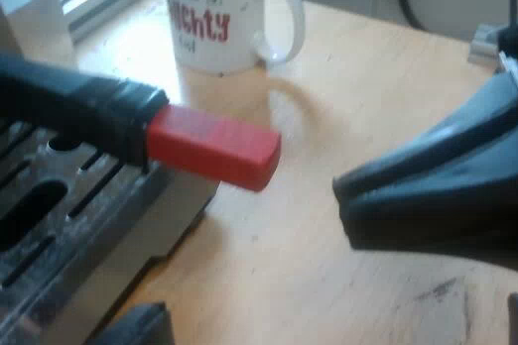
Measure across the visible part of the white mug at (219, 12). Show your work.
Actual size ~ 11.0 cm
Endpoints: (169, 12), (304, 12)
Size in the image = 304 - 169 = 135 px
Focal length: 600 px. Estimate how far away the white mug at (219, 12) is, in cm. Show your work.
Depth = focal length * actual size / size in the image = 600 * 11.0 / 135 = 48.9 cm
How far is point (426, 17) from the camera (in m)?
1.494
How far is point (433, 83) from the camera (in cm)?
53.1
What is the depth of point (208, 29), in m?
0.485
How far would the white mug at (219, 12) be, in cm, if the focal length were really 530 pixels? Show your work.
Depth = focal length * actual size / size in the image = 530 * 11.0 / 135 = 43.2 cm
